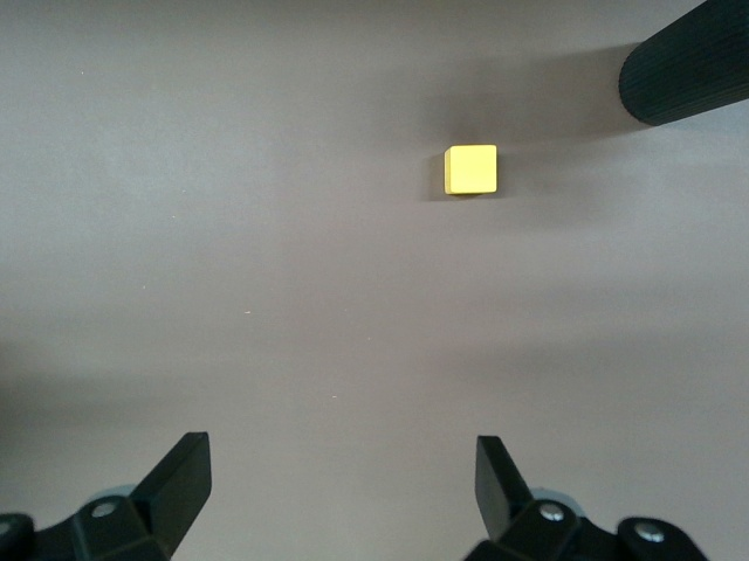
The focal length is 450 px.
Pushing the yellow block @ (469, 164) over toward the black cylinder @ (691, 70): right or left, camera view?
Answer:
right
An arm moving in from the image's right side grabs the first object it reaches horizontally. Which is it, the yellow block @ (469, 164) or the black cylinder @ (691, 70)?
Answer:
the black cylinder
Suppose you tipped the photo onto its side so its top edge faced right. Which of the black cylinder @ (691, 70) or the yellow block @ (469, 164) would sit nearer the left edge?
Answer:
the yellow block
If the robot must leave behind whichever item appears nearer the bottom of the photo, which of the black cylinder @ (691, 70) or the yellow block @ (469, 164) does it take?
Answer:
the black cylinder
